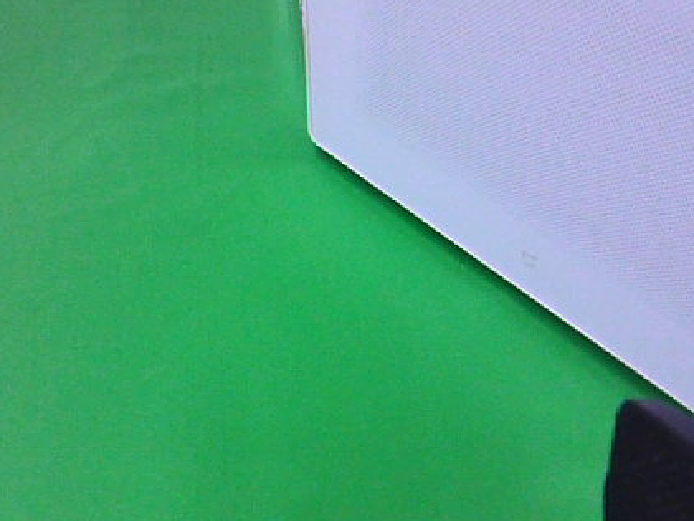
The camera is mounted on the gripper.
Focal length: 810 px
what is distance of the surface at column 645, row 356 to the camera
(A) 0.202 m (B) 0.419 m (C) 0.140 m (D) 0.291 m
(B) 0.419 m
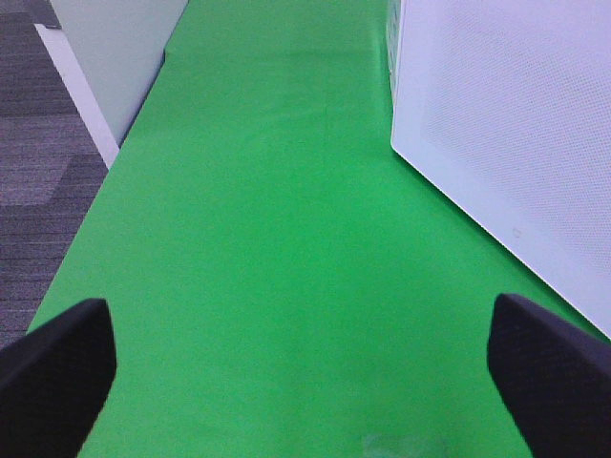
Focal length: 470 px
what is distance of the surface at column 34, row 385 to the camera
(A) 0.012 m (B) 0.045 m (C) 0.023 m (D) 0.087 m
(D) 0.087 m
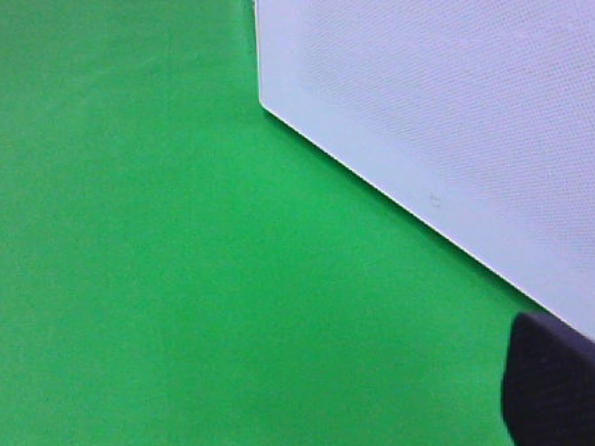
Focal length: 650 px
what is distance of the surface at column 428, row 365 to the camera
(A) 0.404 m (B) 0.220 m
(A) 0.404 m
